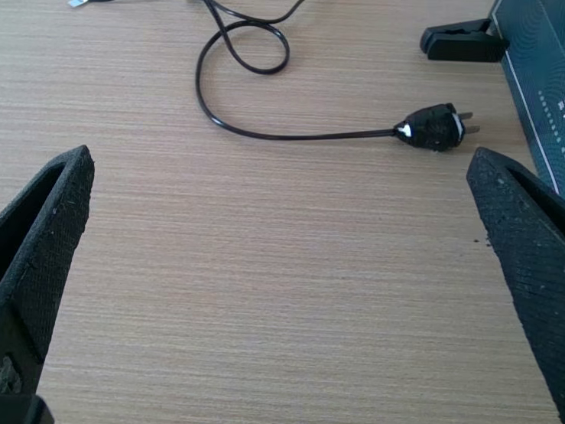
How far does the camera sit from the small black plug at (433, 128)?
Roughly 33.5 centimetres.
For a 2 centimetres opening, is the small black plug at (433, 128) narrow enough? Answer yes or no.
No.
